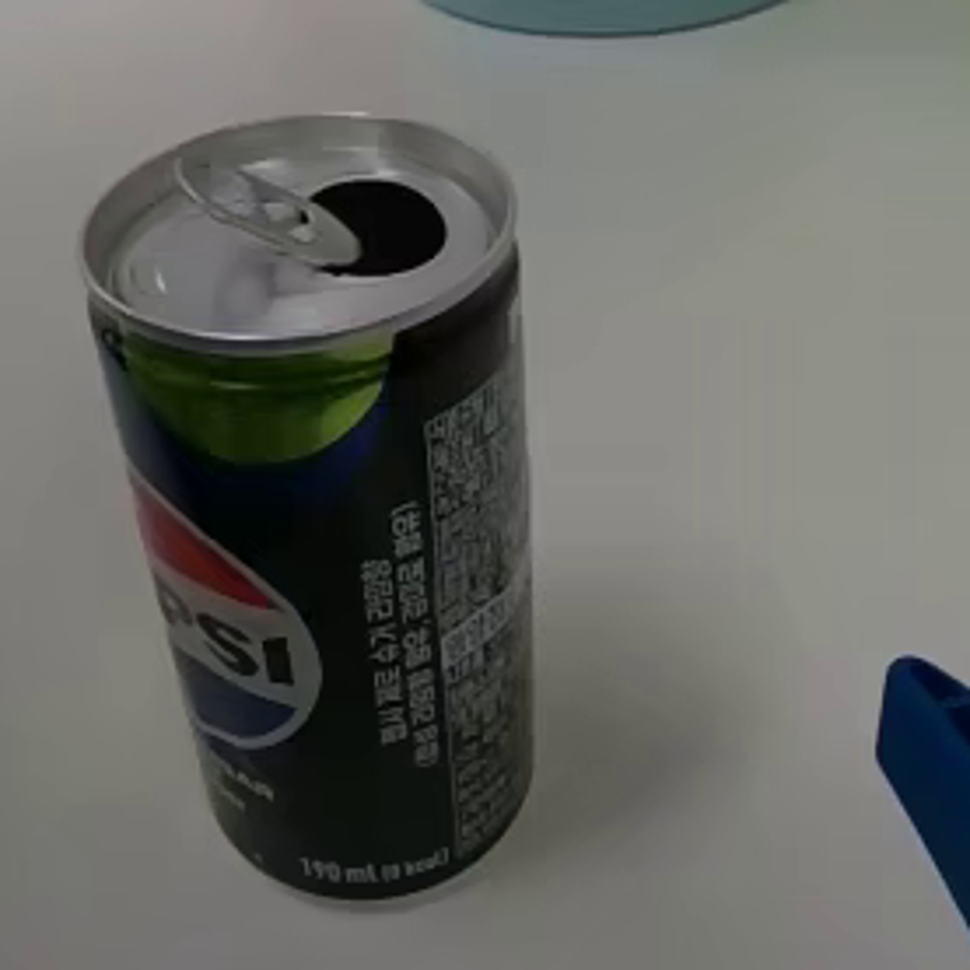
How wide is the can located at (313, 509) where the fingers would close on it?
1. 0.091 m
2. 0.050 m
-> 2
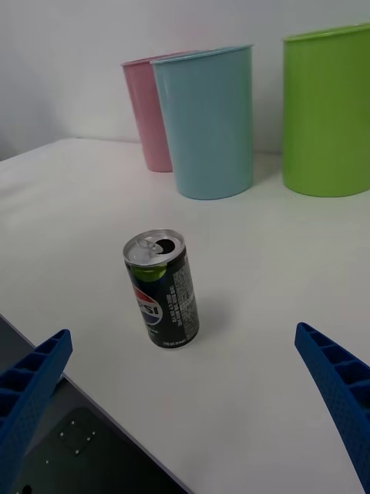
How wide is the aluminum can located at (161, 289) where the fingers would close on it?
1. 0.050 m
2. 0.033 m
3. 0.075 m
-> 1
